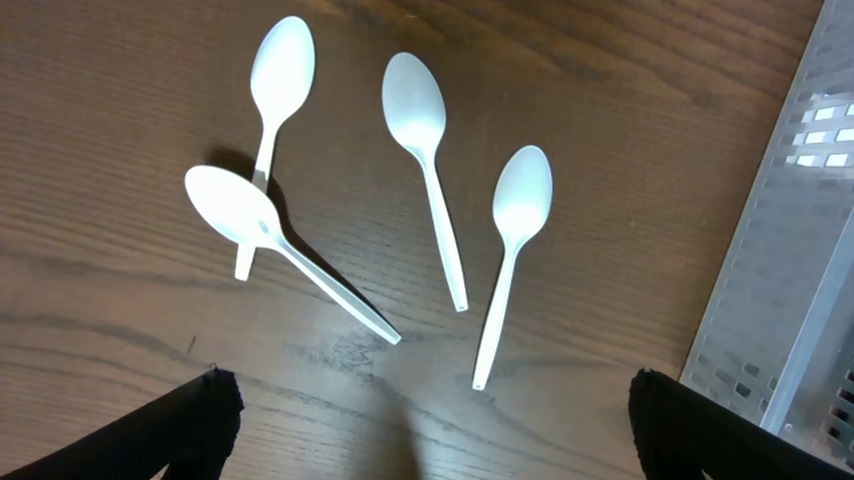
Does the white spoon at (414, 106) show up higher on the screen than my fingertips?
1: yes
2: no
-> 1
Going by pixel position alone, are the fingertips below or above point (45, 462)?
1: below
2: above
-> 2
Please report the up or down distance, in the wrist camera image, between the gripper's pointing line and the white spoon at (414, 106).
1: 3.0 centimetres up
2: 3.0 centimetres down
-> 1
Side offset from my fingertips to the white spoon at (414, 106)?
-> 0.9 centimetres to the left
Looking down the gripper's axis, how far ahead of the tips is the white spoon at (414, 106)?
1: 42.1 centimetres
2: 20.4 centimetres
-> 2
